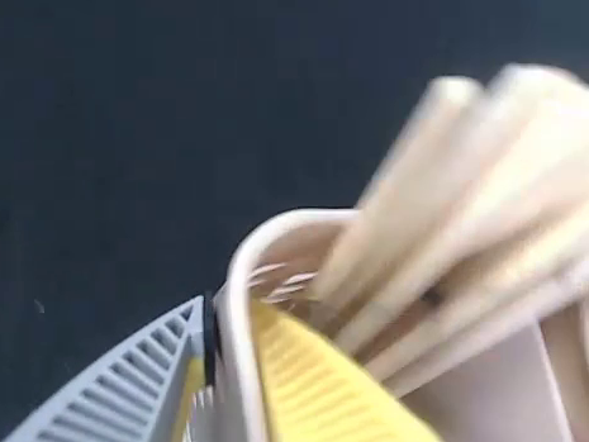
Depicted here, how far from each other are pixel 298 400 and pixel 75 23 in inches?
9.47

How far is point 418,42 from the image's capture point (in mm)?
348

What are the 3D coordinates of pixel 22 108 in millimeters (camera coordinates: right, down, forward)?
(-122, -51, 250)

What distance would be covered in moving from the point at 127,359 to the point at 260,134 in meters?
0.200

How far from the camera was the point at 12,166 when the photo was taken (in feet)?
0.790

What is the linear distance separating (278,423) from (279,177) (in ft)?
0.663

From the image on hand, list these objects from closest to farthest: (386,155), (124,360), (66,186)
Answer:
(124,360) < (66,186) < (386,155)

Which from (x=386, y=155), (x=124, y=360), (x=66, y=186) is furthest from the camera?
(x=386, y=155)

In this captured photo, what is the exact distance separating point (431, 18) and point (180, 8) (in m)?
0.155

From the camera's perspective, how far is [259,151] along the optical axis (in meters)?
0.288

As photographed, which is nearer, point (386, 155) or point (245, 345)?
point (245, 345)

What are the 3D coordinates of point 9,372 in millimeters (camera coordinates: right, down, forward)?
(-111, 59, 218)

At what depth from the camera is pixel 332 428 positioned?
3.51 inches

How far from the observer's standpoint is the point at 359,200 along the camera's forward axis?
30.1 cm

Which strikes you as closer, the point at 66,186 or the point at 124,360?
the point at 124,360

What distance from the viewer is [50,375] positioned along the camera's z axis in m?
0.223

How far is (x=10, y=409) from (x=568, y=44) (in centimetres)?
38.8

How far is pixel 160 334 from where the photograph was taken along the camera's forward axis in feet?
0.372

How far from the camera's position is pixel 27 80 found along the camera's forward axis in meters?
0.255

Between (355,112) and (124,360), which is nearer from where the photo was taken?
(124,360)

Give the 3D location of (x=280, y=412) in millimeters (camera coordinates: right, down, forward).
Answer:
(-2, 31, 95)

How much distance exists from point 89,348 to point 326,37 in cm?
20.8

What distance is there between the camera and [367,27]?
0.338 meters
